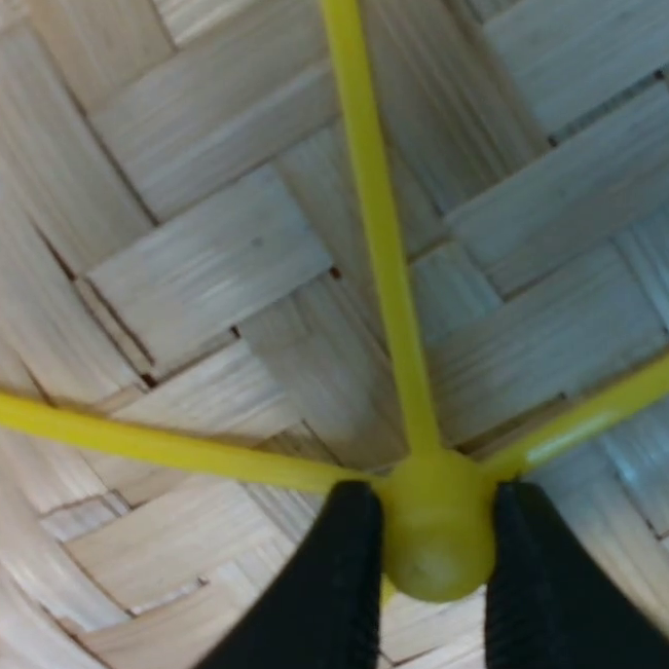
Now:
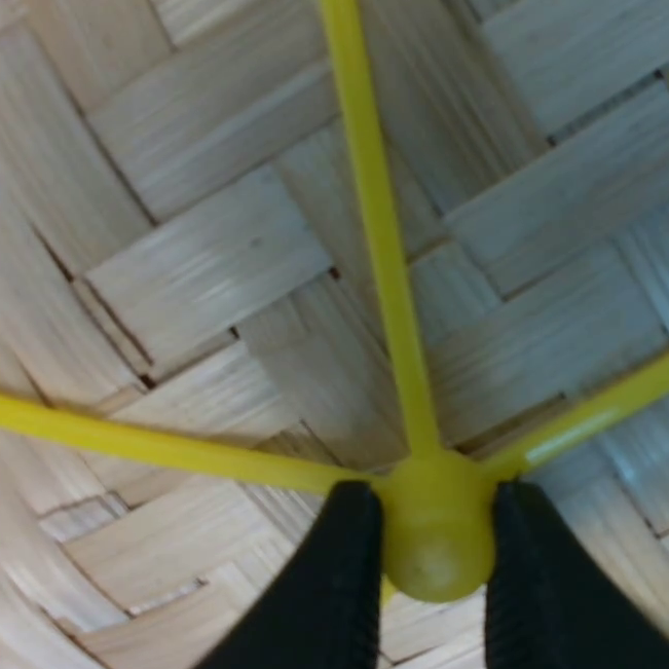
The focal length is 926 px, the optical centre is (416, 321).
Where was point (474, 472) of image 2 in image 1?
moved
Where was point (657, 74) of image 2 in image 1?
moved
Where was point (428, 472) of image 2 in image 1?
moved
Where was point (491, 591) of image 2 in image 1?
on the gripper
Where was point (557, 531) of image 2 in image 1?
on the gripper
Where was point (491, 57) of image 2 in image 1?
moved
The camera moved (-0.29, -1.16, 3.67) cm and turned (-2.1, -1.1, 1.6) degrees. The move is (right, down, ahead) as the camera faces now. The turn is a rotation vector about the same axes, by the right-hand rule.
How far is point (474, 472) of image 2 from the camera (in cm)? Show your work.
In image 1: it moved, so can't triangulate
Estimated depth ≈ 11.8 cm
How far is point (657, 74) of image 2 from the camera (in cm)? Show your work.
In image 1: it moved, so can't triangulate
Estimated depth ≈ 10.8 cm
